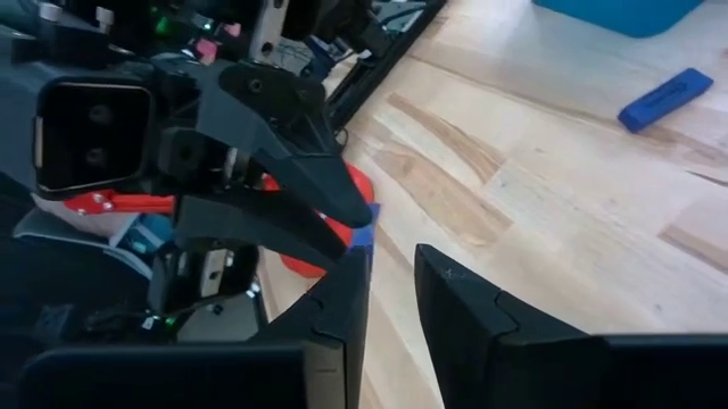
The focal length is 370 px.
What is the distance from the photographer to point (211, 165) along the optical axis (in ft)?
0.562

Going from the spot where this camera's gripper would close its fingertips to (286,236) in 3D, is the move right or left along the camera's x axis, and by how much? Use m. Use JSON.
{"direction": "left", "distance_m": 0.040}

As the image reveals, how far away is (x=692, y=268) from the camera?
203 mm

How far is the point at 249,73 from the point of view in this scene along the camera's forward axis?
0.145 m

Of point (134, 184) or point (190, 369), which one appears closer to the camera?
point (190, 369)

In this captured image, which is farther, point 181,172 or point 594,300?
point 594,300

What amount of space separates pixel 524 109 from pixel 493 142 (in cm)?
4.0

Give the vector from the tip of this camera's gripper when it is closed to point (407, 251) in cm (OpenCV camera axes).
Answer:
(3.3, 2.7, 24.8)

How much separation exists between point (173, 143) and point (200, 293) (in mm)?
88

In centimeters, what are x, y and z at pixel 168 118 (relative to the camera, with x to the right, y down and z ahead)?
(-8.3, -3.6, 15.9)

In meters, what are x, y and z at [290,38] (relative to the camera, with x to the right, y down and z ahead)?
(-0.035, -0.082, 0.183)

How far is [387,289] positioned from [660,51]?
288 mm

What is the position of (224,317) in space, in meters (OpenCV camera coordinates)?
(-0.202, 0.167, 0.544)

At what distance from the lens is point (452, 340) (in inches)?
3.10

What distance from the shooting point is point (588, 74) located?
1.012 ft

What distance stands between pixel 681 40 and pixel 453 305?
1.043ft

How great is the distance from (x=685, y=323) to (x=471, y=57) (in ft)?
1.100

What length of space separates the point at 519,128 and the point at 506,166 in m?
0.039

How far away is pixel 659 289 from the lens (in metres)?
0.208

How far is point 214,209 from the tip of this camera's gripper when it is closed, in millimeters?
88

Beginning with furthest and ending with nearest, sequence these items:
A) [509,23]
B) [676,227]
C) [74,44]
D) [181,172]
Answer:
[509,23] > [676,227] > [181,172] > [74,44]

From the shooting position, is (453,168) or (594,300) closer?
(594,300)

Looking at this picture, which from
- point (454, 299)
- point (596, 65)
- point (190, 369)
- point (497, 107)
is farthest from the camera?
point (497, 107)

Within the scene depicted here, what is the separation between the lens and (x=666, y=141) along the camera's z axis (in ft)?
0.796

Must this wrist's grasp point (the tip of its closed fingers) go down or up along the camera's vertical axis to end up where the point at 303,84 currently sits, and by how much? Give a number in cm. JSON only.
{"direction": "up", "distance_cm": 7.1}

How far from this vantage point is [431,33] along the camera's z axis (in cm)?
51.7

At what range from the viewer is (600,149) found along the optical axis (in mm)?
272
